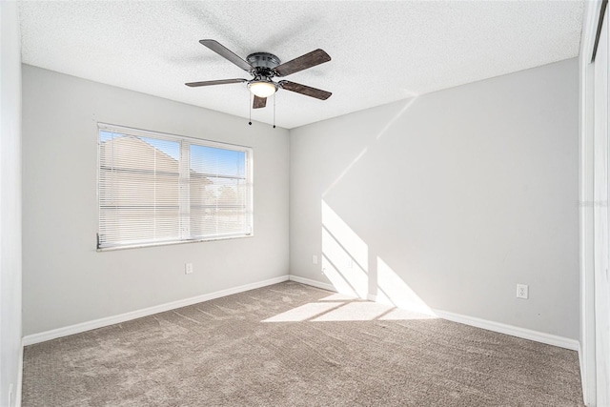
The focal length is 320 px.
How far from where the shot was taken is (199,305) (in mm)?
4008

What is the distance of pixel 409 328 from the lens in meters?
3.30

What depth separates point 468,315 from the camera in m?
3.39

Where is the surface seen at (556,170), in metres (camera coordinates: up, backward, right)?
(0.30, -2.87, 2.25)

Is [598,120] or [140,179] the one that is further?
[140,179]

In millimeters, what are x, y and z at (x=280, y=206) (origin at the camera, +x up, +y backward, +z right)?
(-47, -5223, -397)

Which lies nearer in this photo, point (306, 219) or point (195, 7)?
point (195, 7)

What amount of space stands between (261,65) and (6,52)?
1.74m

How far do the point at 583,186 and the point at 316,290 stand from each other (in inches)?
133

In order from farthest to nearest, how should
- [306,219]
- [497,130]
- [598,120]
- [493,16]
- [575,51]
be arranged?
[306,219]
[497,130]
[575,51]
[493,16]
[598,120]

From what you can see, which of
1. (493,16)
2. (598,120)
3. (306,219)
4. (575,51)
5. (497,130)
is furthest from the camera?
(306,219)

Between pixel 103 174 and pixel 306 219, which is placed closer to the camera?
pixel 103 174

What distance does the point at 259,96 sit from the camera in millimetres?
2855

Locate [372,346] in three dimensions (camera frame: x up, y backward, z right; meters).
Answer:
(-1.30, -2.90, 0.61)

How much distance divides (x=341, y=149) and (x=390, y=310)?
7.37 ft

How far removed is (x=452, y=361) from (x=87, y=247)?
11.7 feet

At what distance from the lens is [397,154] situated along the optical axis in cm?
395

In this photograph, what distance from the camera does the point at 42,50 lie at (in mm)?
2650

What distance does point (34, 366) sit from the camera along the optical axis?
8.24ft

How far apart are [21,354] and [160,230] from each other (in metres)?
1.63

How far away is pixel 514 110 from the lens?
3090mm

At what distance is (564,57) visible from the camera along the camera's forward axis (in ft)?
9.12

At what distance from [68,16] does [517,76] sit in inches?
148
